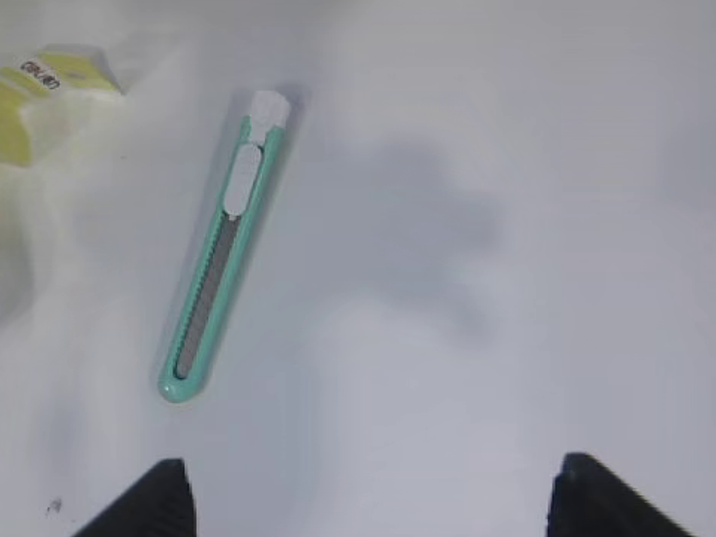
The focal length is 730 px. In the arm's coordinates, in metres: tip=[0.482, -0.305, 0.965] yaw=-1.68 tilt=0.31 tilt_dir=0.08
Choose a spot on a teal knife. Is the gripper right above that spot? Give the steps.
Teal knife: at (219, 258)
Spot straight below the gripper: (384, 336)
Offset right in the picture ~ -0.064 m
Offset up in the picture ~ 0.031 m
Picture right, in the arm's axes = (cos(yaw), sin(yaw)) = (cos(-1.68), sin(-1.68)) = (-0.109, -0.994)
Picture up, in the arm's axes = (-sin(yaw), cos(yaw)) = (0.994, -0.109)
Move = offset right * picture right + offset up * picture up = -0.064 * (-0.109, -0.994) + 0.031 * (0.994, -0.109) = (0.038, 0.060) m
Target = tip + move = (0.482, -0.305) + (0.038, 0.060) = (0.520, -0.245) m
Length of the move = sqrt(0.038**2 + 0.060**2) = 0.071 m
Lined up (within 0.02 m)? 0.071 >= 0.02, so no
